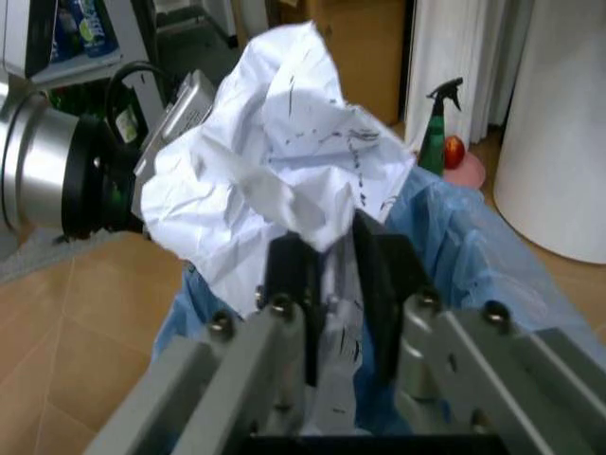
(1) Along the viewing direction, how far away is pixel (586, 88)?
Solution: 22in or so.
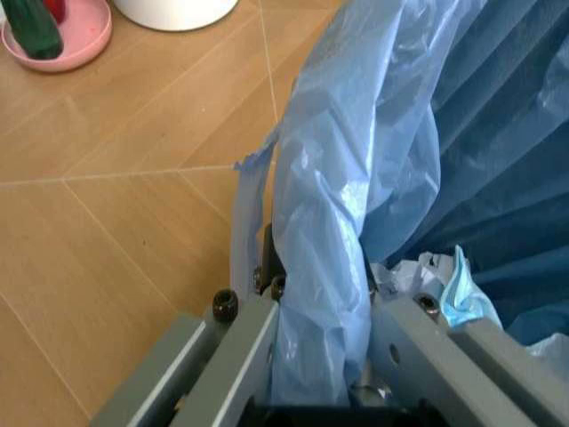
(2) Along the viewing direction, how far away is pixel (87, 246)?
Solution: 17in or so.
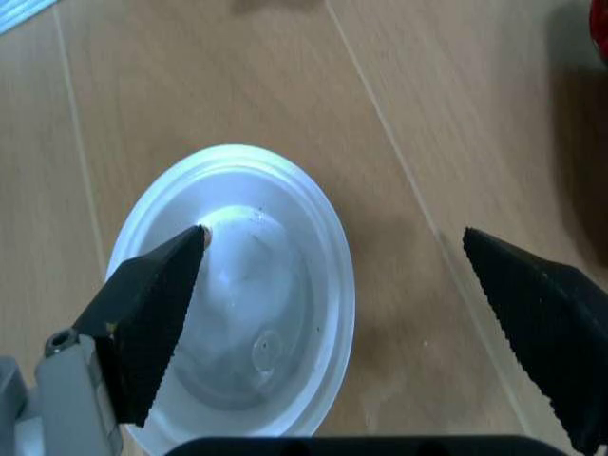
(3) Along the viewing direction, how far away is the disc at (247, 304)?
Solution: 5in or so.
